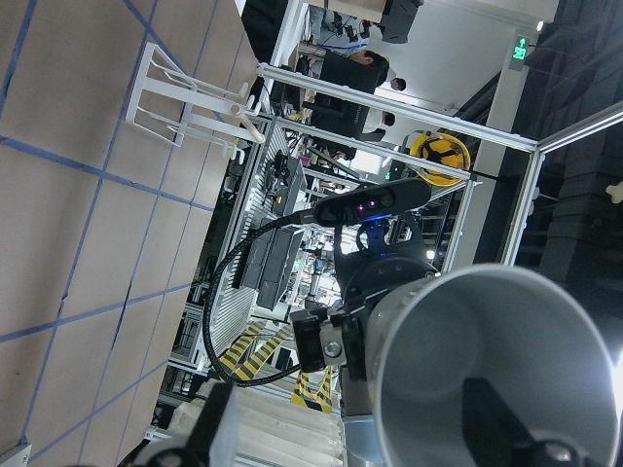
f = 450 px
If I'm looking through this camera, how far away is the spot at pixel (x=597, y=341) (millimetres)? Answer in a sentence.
The depth of the spot at pixel (x=597, y=341) is 163 millimetres.
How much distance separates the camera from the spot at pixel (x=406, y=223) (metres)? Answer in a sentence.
The spot at pixel (x=406, y=223) sits 0.338 metres from the camera.
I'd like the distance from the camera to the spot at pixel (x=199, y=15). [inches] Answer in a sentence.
Relative to the camera, the spot at pixel (x=199, y=15) sits at a depth of 34.4 inches.
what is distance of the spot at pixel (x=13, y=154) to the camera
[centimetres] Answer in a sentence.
Measured from the camera, the spot at pixel (x=13, y=154) is 49.9 centimetres away.
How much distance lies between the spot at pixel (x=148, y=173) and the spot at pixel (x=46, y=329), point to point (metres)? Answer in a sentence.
Measured in 3D, the distance from the spot at pixel (x=148, y=173) to the spot at pixel (x=46, y=329) is 0.331 metres.
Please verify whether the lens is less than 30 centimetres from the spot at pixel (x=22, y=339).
No
